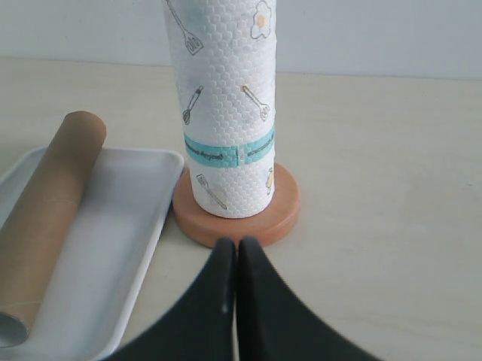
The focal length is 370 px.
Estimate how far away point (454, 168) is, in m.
0.428
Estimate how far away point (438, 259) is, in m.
0.324
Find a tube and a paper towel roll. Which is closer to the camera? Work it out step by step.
Tube: at (47, 202), depth ≈ 31.9 cm
Paper towel roll: at (226, 113), depth ≈ 25.6 cm
Depths: 25.6 < 31.9
Answer: paper towel roll
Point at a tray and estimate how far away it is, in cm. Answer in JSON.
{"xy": [121, 226], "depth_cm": 36.1}
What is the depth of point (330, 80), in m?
0.635
